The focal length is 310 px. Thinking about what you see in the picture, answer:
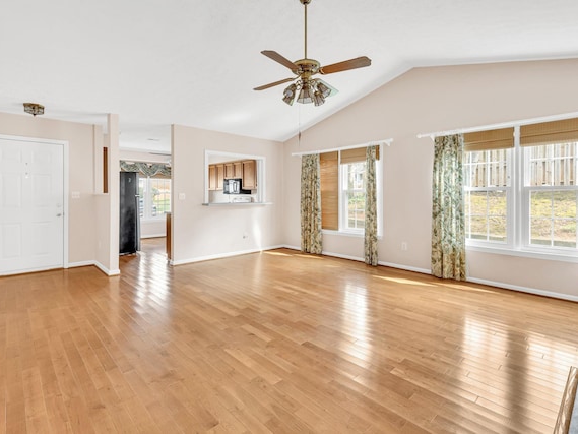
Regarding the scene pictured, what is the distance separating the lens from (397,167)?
5.39 metres

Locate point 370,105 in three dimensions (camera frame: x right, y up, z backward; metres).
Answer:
(1.46, 2.02, -5.72)

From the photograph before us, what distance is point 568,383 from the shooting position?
57.7 inches

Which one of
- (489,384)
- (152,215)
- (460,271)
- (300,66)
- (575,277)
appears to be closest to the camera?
(489,384)

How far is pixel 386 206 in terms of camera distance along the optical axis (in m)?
5.57

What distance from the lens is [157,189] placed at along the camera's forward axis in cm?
952

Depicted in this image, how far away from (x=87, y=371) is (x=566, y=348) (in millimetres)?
3724

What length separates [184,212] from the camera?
5820mm

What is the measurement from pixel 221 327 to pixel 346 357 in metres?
1.22

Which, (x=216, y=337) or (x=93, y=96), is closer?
(x=216, y=337)

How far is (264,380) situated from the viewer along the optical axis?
214 centimetres

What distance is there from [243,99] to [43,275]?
13.9 ft

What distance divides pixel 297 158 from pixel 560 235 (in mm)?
4821

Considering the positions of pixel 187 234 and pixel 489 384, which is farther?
pixel 187 234

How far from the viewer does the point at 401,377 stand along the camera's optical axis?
218cm

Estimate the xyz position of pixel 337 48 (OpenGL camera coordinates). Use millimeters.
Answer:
(632, 2195, -4110)

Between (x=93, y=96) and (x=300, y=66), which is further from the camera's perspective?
(x=93, y=96)

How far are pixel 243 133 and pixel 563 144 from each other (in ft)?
17.1

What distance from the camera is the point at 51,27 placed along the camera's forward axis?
2970 millimetres

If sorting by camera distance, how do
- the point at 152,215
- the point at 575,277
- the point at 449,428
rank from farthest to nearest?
the point at 152,215
the point at 575,277
the point at 449,428

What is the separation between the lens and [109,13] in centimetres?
291

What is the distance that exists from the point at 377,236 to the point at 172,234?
3724 mm

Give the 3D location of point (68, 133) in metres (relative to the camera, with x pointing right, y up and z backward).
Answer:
(-3.81, 1.44, -5.36)
